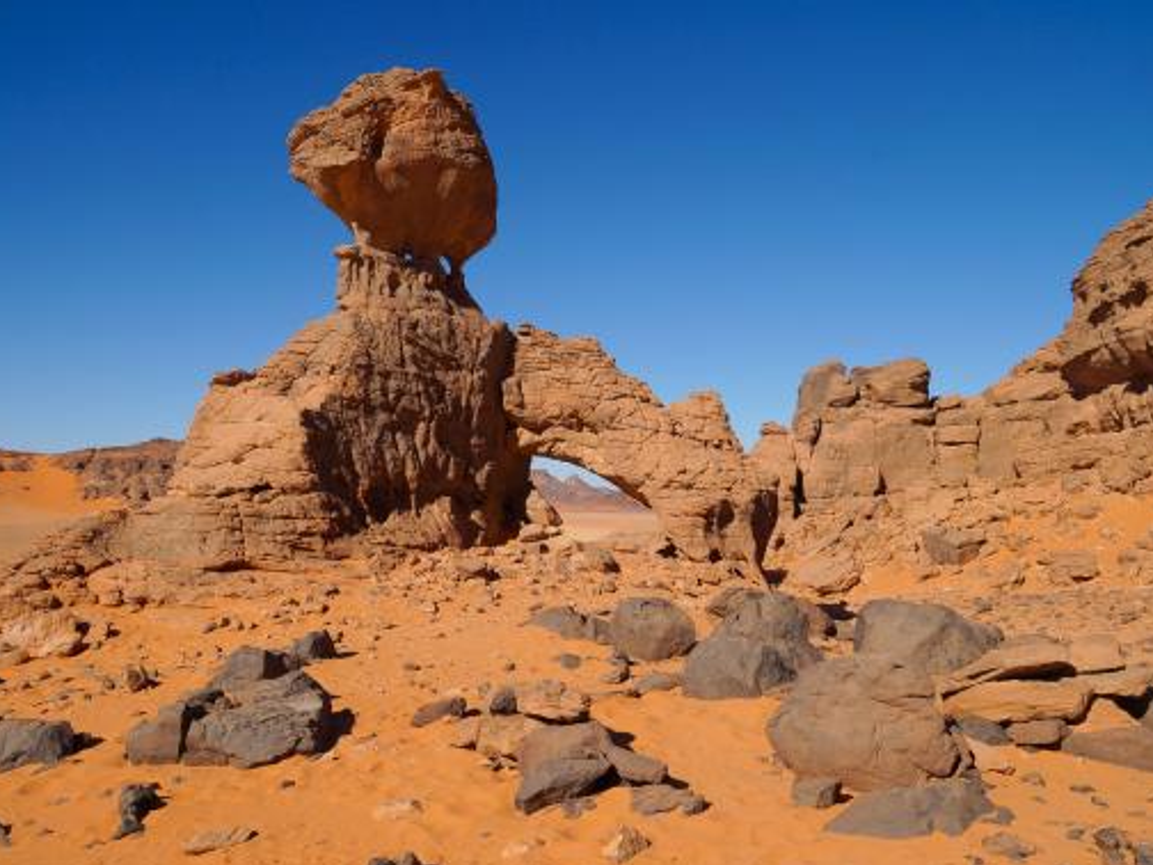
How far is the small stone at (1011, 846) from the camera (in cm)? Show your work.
Edges: (983, 839), (1033, 854)
True size ≈ 33.0 cm
Apparent size = √((1033 - 983)² + (854 - 839)²) = 52 px
Focal length ≈ 830 px
Distance = focal length × true size / apparent size = 830 × 33.0 / 52 = 526.7 cm
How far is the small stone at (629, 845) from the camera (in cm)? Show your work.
Edges: (611, 861), (641, 831)
True size ≈ 27.7 cm
Apparent size = √((641 - 611)² + (861 - 831)²) = 42 px
Distance = focal length × true size / apparent size = 830 × 27.7 / 42 = 547.4 cm
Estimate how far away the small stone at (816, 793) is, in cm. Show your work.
Edges: (791, 791), (841, 794)
True size ≈ 36.7 cm
Apparent size = √((841 - 791)² + (794 - 791)²) = 50 px
Distance = focal length × true size / apparent size = 830 × 36.7 / 50 = 609.2 cm
